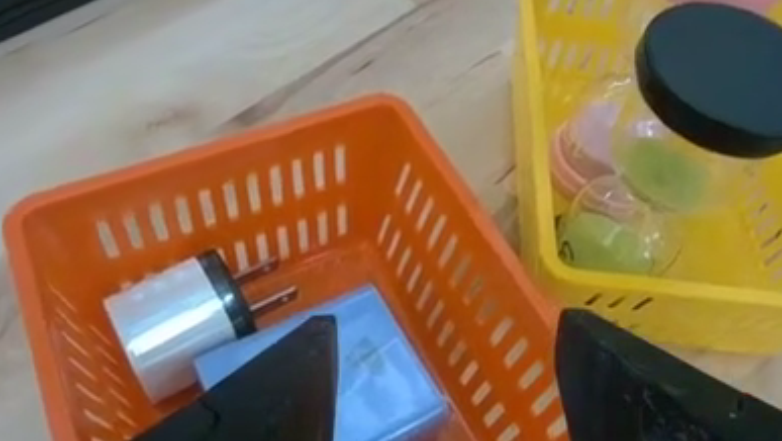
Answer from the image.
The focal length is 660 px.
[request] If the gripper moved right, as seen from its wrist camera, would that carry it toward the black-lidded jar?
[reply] yes
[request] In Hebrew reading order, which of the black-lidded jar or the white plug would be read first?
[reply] the black-lidded jar
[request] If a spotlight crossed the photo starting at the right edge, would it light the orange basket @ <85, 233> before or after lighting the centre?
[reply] after
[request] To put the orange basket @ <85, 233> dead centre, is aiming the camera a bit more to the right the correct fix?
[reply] no
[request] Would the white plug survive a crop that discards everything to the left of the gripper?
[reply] no
